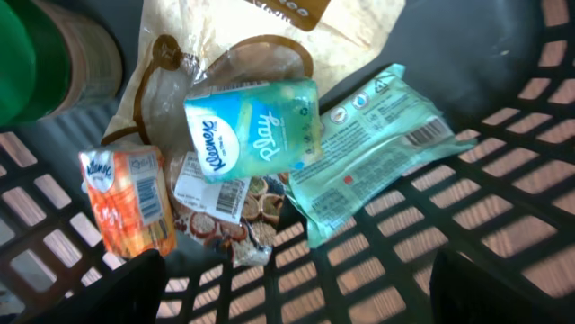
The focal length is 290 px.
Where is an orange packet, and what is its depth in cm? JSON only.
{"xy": [122, 175], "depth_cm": 17.4}
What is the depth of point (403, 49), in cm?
21.7
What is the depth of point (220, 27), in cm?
18.1
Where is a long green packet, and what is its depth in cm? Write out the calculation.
Position in the image: (388, 134)
Edges: (289, 197), (433, 105)
Size in pixels = sqrt((433 - 289)**2 + (197 - 105)**2) = 171 px
Real size ~ 11.7 cm
Distance from the camera = focal length * real size / size in pixels = 290 * 11.7 / 171 = 19.8 cm
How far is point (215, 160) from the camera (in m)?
0.17
